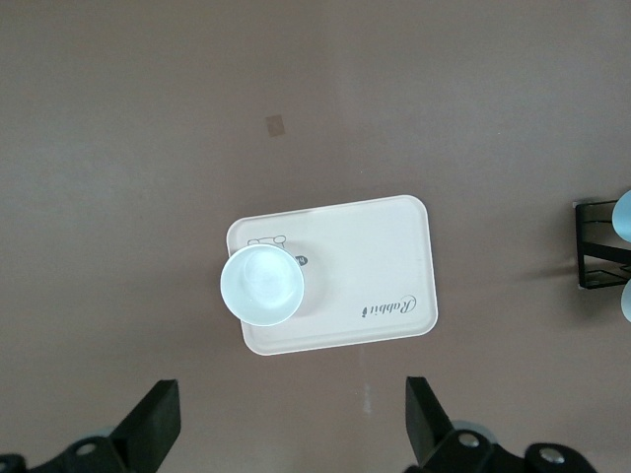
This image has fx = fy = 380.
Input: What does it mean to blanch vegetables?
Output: Boil them briefly, then cool them in ice water.
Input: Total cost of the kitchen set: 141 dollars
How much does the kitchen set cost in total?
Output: 141 dollars
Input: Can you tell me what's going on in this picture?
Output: Seen from above, a pale bowl rests on a white rectangular tray on a brownish-grey surface, with a black rack and pale blue items at the right edge and dark gripper parts at the bottom.
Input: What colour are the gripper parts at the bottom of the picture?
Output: The gripper parts at the bottom are black.
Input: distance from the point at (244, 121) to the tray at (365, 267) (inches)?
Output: 11.2 inches
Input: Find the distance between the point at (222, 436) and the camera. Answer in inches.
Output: 24.8 inches
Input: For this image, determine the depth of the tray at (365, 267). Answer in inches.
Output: 23.2 inches
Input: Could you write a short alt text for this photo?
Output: A pale round bowl sits on one end of a white tray on a plain brownish surface, with black gripper parts below.
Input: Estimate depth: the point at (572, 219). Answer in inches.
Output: 22.5 inches
